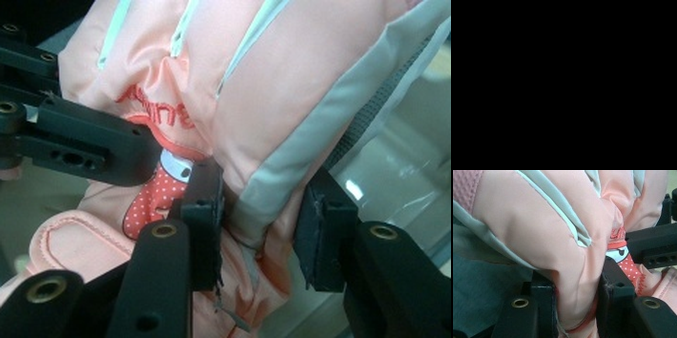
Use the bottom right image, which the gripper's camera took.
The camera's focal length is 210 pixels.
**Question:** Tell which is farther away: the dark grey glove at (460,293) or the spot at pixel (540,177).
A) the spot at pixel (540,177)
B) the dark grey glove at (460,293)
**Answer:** B

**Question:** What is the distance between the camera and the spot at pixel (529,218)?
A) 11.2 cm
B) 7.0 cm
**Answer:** B

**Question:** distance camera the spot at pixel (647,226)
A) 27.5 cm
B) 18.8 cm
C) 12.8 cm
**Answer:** C

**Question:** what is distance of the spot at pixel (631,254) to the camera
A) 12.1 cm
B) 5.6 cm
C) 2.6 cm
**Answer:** A

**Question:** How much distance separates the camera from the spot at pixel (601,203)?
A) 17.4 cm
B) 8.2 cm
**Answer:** B

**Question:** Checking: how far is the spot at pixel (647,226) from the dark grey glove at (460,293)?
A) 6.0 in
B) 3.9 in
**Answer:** A

